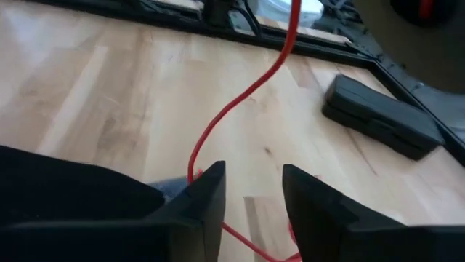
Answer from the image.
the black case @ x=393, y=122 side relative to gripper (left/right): right
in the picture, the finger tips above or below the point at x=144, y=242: above
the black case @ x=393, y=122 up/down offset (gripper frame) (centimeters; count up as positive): -4.3
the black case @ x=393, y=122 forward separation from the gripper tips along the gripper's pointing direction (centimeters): 20.5
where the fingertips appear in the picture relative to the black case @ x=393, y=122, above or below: below
